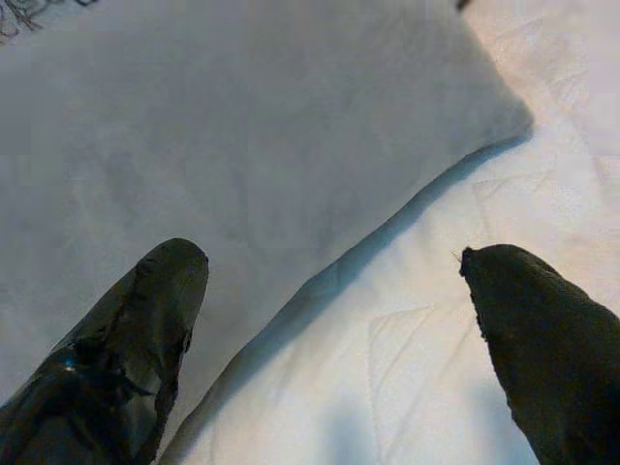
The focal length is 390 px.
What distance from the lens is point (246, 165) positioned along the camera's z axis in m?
0.216

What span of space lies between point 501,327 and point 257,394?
18.3 centimetres

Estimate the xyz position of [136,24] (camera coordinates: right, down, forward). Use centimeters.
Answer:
(-9.0, -10.5, 20.0)

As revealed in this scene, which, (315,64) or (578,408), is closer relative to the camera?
(578,408)

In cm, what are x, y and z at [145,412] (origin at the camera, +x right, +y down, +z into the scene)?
(-2.8, 3.1, 6.6)

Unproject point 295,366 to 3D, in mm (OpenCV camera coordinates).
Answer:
(-9, 83, 237)

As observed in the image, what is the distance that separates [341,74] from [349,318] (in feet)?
0.481

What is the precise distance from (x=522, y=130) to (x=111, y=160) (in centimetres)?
27.5

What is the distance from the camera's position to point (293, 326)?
0.255 metres

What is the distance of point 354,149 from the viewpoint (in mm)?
236

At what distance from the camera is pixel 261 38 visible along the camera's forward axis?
21.2 cm

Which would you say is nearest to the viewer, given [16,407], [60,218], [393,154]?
[16,407]

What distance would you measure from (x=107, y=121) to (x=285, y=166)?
0.310ft

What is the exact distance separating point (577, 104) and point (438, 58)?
0.127 metres

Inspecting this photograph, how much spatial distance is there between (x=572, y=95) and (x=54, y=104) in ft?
1.127

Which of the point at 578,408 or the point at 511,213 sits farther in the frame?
the point at 511,213

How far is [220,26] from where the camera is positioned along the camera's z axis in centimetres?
20.6

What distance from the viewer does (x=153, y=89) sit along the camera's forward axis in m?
0.203

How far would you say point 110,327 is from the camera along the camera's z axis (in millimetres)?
65

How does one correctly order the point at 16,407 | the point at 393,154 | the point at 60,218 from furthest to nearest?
the point at 393,154
the point at 60,218
the point at 16,407

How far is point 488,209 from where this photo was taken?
0.846ft

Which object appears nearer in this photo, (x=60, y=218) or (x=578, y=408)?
(x=578, y=408)

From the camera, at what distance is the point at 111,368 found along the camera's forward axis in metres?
0.061
